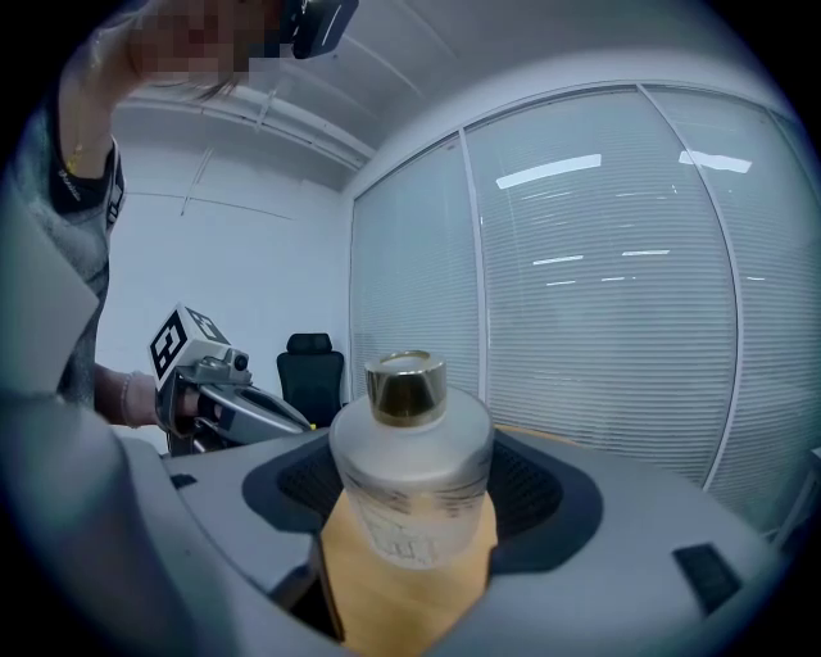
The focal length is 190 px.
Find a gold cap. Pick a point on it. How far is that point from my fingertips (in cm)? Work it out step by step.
Where the fingertips would meet: at (401, 421), depth ≈ 10.7 cm
Gold cap: at (406, 381), depth ≈ 6.3 cm
Forward = object depth - fingertip depth = 6.3 - 10.7 = -4.4 cm
Right of the fingertips ≈ 0.5 cm
Down from the fingertips ≈ -3.6 cm
Distance = sqrt(forward^2 + right^2 + down^2) = sqrt((-4.4)^2 + 0.5^2 + (-3.6)^2) = 5.7 cm
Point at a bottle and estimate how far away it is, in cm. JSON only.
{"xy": [412, 448], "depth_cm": 6.1}
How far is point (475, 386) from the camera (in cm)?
87.7
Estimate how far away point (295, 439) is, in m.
0.067
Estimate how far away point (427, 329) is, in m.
1.052
